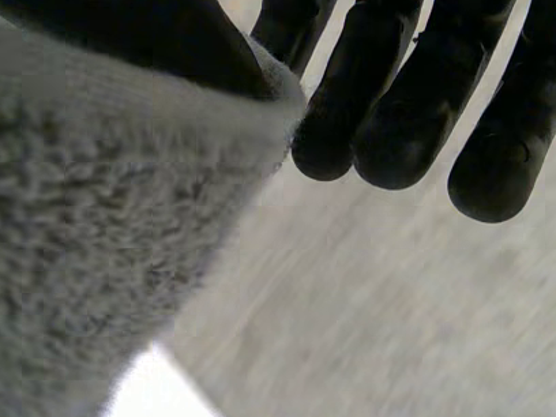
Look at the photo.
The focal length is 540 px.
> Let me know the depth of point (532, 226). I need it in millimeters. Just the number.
567
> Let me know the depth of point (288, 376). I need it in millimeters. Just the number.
680
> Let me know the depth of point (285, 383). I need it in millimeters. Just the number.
681
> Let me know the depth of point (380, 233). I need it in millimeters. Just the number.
646
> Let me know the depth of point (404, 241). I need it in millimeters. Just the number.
631
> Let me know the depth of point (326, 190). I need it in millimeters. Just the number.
686
